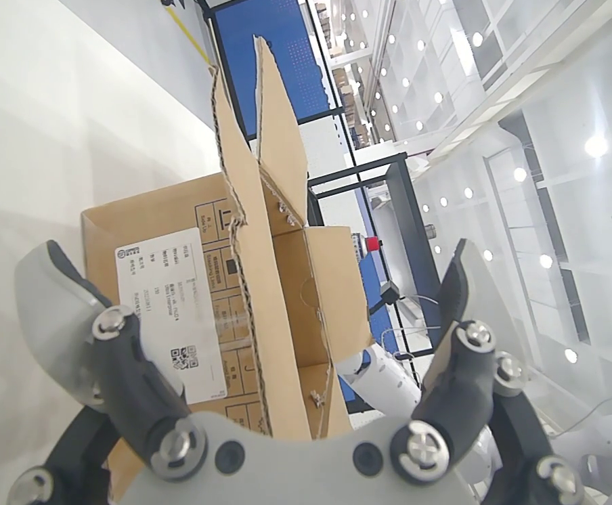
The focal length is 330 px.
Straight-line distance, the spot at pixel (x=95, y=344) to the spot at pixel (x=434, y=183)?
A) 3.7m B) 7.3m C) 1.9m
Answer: B) 7.3m
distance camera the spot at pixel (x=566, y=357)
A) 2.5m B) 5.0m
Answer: B) 5.0m
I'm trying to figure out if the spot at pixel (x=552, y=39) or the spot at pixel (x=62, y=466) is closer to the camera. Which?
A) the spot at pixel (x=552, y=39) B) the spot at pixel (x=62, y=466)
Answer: B) the spot at pixel (x=62, y=466)
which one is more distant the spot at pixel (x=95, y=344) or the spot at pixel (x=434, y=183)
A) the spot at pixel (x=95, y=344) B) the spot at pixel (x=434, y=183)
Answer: B) the spot at pixel (x=434, y=183)
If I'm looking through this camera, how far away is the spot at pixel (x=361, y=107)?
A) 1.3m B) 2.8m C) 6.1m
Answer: C) 6.1m
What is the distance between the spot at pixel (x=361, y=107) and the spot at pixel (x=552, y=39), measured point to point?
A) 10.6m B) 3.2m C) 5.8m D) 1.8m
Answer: B) 3.2m
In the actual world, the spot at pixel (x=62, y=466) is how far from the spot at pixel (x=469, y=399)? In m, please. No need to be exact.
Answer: 0.1m
